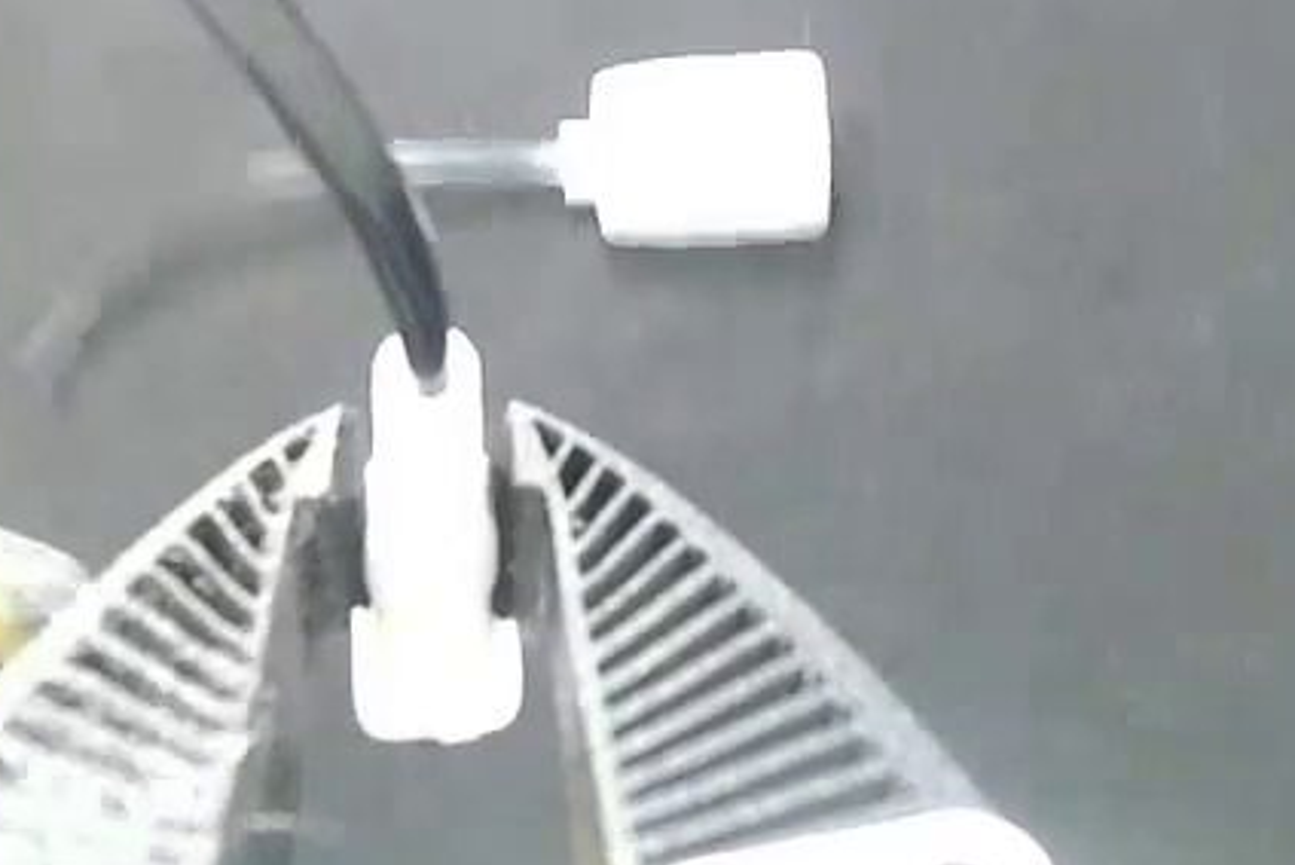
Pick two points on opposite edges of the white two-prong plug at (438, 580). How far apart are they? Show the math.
True size ≈ 3.2 cm
Edge pixels: (438, 389), (438, 741)
Size in pixels = 741 - 389 = 352 px
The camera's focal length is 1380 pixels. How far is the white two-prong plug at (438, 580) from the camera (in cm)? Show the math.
Distance = focal length · true size / size in pixels = 1380 · 3.2 / 352 = 12.5 cm
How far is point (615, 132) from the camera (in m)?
0.298
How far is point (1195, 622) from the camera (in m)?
0.241
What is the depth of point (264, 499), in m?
0.116
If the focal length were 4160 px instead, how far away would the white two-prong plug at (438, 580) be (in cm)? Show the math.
Distance = focal length · true size / size in pixels = 4160 · 3.2 / 352 = 37.8 cm
